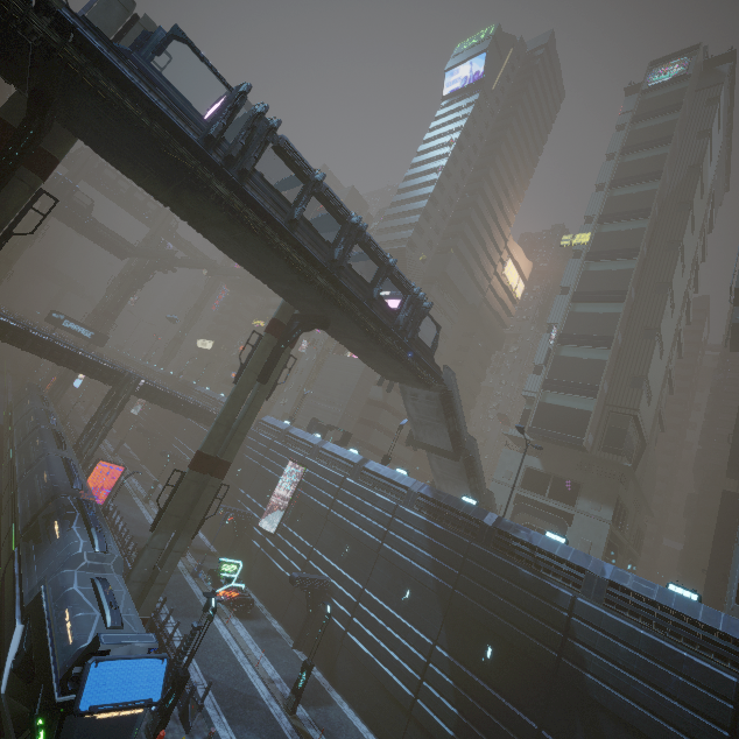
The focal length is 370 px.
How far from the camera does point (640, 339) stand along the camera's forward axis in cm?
4125

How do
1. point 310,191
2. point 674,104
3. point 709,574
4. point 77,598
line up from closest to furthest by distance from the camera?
point 310,191
point 77,598
point 709,574
point 674,104

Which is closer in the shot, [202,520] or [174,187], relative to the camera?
[174,187]

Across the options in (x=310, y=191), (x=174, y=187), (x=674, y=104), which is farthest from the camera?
(x=674, y=104)

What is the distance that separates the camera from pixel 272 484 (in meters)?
37.1

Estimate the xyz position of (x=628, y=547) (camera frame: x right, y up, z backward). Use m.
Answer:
(29.98, -20.53, -43.35)

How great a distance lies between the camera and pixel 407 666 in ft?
72.4

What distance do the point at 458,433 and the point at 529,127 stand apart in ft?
230

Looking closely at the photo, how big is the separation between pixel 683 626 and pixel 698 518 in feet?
217

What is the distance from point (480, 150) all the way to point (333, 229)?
193ft

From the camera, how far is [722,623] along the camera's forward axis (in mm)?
16115

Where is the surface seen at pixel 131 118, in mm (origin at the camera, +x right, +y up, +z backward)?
(-8150, 8592, -12678)

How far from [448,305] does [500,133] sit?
109ft

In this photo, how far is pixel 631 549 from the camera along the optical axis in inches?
1782

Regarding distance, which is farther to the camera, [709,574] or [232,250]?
[709,574]

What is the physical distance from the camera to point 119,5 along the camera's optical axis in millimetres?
16131

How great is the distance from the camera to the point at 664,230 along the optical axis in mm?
45348

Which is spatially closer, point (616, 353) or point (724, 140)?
point (616, 353)

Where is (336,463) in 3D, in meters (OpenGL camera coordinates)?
(-3.01, -8.41, -33.55)

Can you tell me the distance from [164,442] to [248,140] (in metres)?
52.4

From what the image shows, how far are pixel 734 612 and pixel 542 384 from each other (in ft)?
76.5

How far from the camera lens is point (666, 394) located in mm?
53328

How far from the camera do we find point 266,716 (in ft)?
62.8
